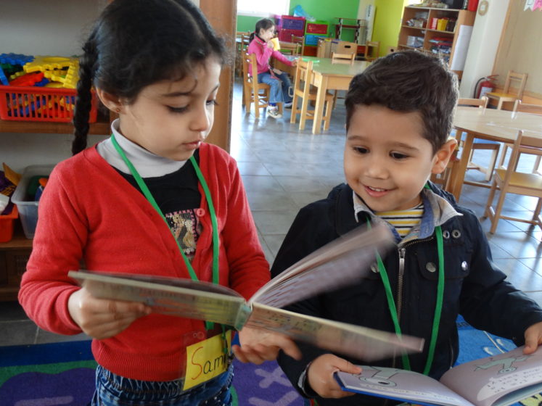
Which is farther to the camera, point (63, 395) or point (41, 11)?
point (41, 11)

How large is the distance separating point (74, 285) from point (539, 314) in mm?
865

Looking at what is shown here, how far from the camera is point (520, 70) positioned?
7.01m

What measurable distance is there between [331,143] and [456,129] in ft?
6.98

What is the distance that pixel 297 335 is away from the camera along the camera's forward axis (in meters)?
0.67

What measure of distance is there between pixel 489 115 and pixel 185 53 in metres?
3.92

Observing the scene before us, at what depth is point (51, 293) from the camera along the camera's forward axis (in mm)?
734

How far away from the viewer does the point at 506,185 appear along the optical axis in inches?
131

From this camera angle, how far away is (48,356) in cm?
174

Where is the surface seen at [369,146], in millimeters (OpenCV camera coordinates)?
(182, -105, 870)

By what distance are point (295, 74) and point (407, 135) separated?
19.9 feet

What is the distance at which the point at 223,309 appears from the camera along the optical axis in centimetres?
59

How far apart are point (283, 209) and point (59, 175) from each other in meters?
2.69

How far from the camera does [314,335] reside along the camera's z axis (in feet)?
2.10

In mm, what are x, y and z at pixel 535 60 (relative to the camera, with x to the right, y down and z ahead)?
(3746, -2018, 6723)

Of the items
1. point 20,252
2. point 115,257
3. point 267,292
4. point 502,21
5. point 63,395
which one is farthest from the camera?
point 502,21

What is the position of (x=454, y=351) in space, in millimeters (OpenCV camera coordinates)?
(391, 317, 1008)

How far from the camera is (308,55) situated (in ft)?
36.2

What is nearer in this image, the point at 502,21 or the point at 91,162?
the point at 91,162

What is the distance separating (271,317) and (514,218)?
11.1ft

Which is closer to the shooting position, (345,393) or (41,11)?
(345,393)

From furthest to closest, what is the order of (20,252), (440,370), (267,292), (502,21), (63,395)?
(502,21)
(20,252)
(63,395)
(440,370)
(267,292)

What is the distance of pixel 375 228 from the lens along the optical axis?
82 centimetres
